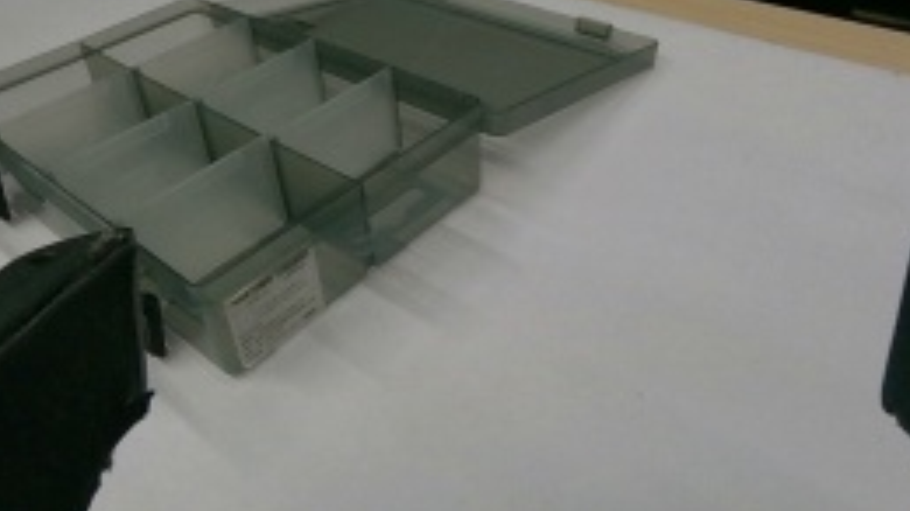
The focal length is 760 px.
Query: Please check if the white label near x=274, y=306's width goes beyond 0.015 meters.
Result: Yes.
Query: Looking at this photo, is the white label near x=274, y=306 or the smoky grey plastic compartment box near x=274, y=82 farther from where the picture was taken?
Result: The smoky grey plastic compartment box.
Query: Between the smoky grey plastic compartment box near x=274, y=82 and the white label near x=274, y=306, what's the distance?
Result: 126 millimeters.
